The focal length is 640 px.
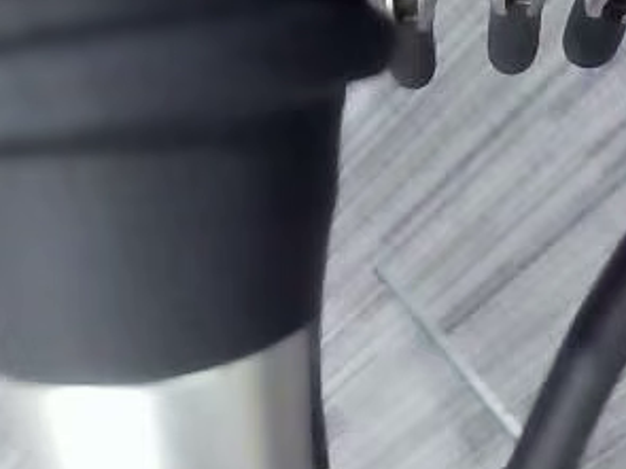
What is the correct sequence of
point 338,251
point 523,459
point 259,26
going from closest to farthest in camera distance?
1. point 259,26
2. point 523,459
3. point 338,251

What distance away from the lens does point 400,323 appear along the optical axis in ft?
2.062

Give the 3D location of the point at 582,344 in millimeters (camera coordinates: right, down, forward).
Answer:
(32, 13, 71)

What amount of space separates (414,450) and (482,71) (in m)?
0.377

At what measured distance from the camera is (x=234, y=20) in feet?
0.130

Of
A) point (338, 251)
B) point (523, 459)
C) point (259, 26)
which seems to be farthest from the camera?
point (338, 251)

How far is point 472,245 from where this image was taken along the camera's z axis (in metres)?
0.587

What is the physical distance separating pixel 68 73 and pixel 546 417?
2.48 inches

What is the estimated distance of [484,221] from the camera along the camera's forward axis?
58.0 cm

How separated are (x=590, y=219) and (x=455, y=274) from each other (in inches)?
5.39

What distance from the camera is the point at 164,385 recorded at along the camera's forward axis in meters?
0.047

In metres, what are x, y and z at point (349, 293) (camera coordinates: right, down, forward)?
(0.038, 0.060, 0.652)

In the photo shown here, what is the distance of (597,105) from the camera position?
0.524 meters

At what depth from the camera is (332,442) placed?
0.677 m

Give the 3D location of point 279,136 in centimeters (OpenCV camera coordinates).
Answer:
(-0.2, -0.7, 4.4)

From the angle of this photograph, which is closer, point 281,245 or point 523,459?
point 281,245

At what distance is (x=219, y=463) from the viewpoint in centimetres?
4.9

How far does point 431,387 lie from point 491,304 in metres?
0.105

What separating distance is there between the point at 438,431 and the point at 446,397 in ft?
0.120

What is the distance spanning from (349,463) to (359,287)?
0.187 meters

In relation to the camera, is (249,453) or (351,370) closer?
(249,453)

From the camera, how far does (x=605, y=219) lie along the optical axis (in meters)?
0.528
